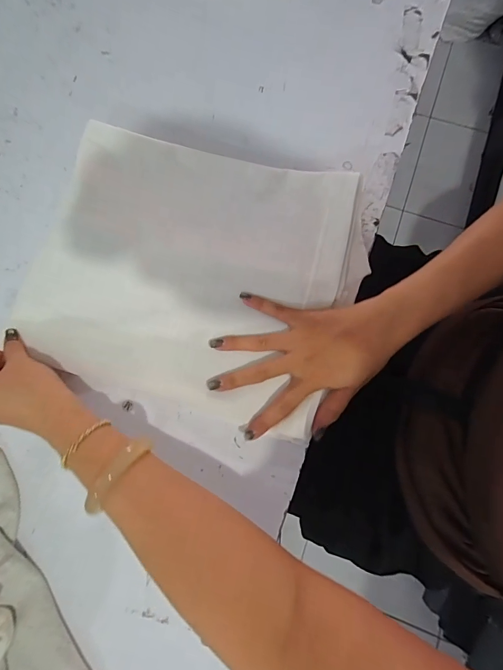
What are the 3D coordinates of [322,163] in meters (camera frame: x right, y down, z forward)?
(0.084, -0.208, 0.427)

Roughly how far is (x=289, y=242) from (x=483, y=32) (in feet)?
5.364

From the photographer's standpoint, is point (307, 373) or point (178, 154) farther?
point (178, 154)

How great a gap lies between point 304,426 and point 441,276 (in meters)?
0.186

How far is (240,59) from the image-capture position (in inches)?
17.22

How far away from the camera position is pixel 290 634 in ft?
0.744

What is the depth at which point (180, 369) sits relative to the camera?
1.203 feet

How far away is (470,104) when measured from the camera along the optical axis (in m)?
1.324

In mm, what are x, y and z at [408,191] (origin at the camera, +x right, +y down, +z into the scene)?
(546, -512, 1278)

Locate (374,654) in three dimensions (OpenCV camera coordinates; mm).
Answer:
(64, 169, 210)

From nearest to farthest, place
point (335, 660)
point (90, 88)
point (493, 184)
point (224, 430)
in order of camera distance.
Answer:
1. point (335, 660)
2. point (224, 430)
3. point (90, 88)
4. point (493, 184)

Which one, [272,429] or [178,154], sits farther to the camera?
[178,154]

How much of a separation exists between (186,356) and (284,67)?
1.271 feet

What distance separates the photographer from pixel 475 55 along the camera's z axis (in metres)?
1.338

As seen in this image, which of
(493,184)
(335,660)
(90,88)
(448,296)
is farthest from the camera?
(493,184)

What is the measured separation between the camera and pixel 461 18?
1.280 m

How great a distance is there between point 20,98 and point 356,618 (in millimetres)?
619

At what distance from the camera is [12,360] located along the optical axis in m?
0.321

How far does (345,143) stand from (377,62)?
12.5 centimetres

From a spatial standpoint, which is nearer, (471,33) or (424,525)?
(424,525)

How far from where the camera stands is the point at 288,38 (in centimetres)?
44.8

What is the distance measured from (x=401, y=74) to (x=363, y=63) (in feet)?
0.161

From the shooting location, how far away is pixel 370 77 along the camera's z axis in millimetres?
445
